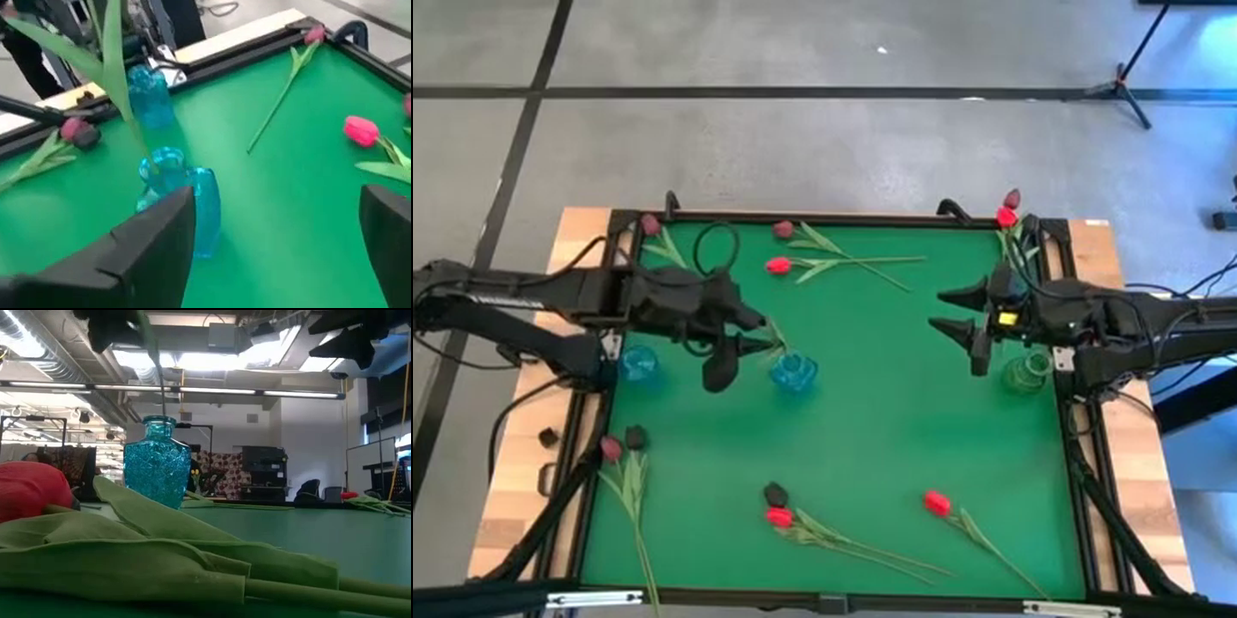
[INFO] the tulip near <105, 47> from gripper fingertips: 25.8 cm
